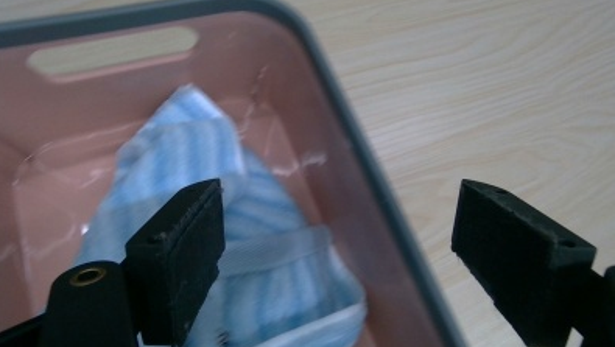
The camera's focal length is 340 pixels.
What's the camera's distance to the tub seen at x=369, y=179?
Around 15.7 cm.
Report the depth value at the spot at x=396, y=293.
Close to 16.6 cm.
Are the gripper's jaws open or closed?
The gripper's jaws are open, with a wide gap between them.
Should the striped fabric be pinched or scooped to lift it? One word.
Pinched
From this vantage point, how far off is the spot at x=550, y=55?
Close to 34.1 cm.
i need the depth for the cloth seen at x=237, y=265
Maybe 19.2 cm.
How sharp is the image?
Slightly blurry and soft
